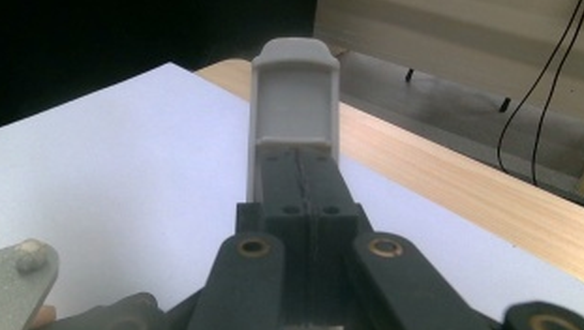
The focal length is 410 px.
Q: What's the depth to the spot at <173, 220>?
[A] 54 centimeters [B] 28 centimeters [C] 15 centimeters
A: [B]
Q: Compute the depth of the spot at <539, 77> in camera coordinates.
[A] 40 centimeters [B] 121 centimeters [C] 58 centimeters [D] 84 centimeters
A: [B]
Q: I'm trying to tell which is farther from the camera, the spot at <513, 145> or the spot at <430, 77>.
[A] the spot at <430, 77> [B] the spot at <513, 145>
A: [A]
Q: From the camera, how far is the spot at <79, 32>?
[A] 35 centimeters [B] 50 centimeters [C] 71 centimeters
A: [C]
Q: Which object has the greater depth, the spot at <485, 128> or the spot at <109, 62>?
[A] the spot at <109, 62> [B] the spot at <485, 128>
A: [B]
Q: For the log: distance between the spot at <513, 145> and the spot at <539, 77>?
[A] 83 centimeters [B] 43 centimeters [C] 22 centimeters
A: [B]
